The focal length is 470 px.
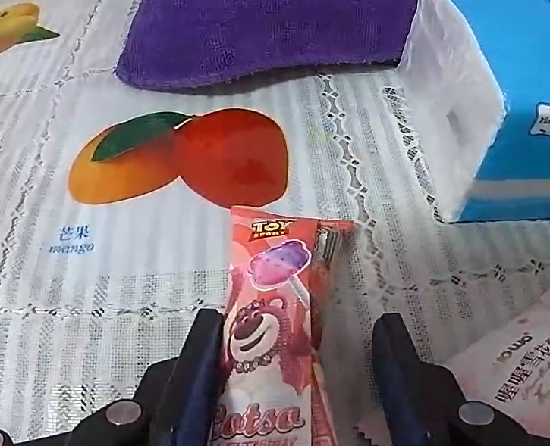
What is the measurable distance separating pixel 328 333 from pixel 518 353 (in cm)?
5.3

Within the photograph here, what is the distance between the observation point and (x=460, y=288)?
134 mm

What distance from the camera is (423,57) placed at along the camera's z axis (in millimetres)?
165

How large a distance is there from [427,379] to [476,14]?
11.1cm

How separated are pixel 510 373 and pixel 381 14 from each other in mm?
150

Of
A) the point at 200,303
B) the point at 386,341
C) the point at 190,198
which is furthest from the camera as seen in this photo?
the point at 190,198

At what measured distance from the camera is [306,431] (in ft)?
0.299

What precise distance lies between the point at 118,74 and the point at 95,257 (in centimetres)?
9.3

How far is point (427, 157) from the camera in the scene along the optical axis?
0.543 ft

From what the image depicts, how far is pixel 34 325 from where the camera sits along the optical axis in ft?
0.413

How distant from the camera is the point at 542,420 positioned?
0.079 metres

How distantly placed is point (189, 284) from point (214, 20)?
0.346 ft

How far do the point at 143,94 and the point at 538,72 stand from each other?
15.3 centimetres

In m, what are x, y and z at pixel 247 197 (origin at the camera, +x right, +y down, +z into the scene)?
(-0.009, -0.009, 0.156)

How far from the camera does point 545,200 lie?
0.452 ft

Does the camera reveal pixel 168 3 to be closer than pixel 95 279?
No

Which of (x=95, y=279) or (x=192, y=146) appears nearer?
(x=95, y=279)

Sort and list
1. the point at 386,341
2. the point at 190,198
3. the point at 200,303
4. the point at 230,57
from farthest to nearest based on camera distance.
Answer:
1. the point at 230,57
2. the point at 190,198
3. the point at 200,303
4. the point at 386,341

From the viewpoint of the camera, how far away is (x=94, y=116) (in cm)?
18.2

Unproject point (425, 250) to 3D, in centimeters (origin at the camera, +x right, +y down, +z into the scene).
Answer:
(4.8, 0.9, 14.3)

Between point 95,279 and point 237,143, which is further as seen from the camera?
point 237,143

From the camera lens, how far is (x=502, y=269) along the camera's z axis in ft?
0.451

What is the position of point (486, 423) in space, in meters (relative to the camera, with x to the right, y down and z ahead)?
(0.038, 0.037, 0.072)
